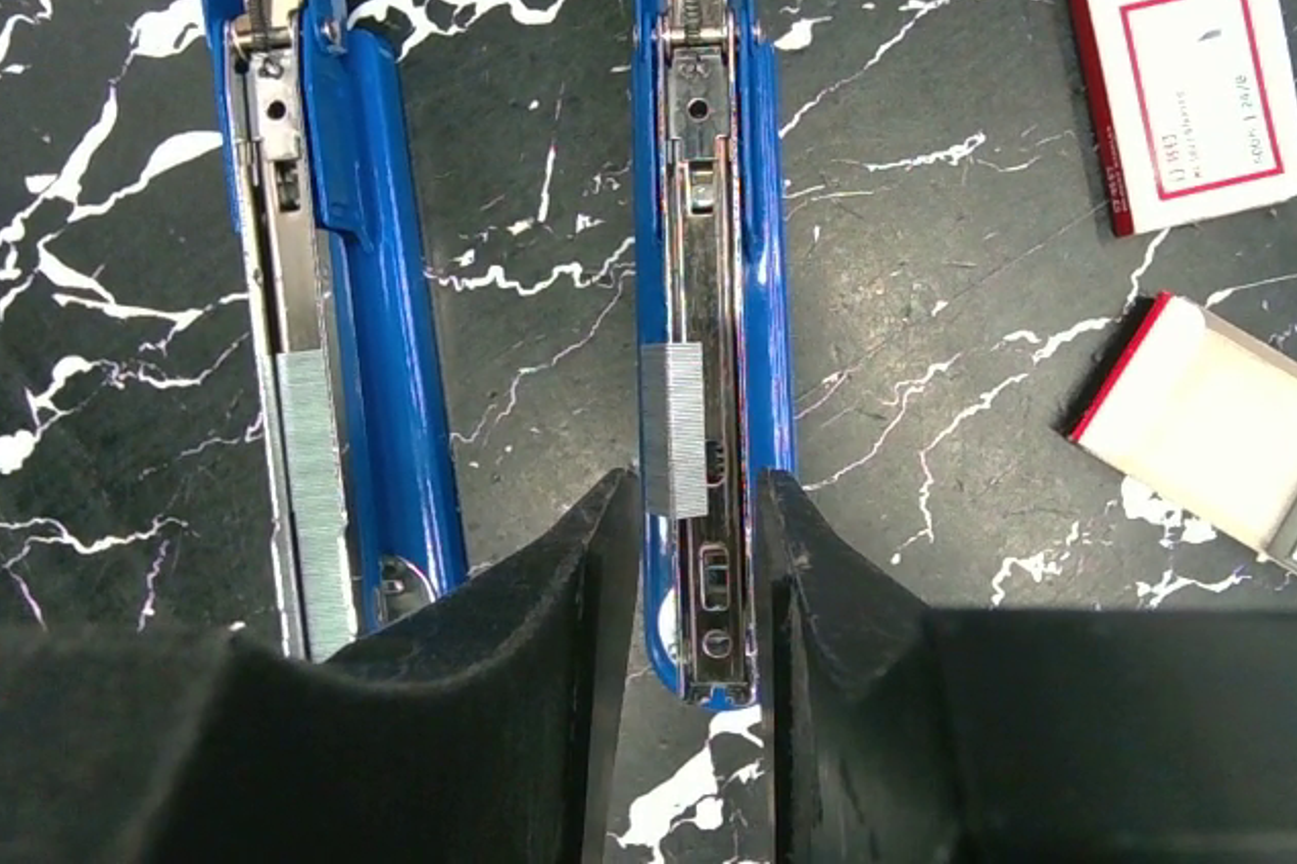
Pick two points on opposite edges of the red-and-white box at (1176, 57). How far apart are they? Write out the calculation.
Real span: about 4.2 cm
Edges: (1086, 75), (1286, 37)
Span in pixels = sqrt((1286 - 1086)^2 + (75 - 37)^2) = 204 px
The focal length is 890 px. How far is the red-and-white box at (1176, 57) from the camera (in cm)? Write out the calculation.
Distance = focal length * real span / span in pixels = 890 * 4.2 / 204 = 18.3 cm
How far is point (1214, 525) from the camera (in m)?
0.20
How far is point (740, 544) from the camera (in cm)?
17.9
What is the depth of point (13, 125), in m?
0.21
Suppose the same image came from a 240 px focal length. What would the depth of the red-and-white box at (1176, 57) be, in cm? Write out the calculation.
Distance = focal length * real span / span in pixels = 240 * 4.2 / 204 = 4.9 cm
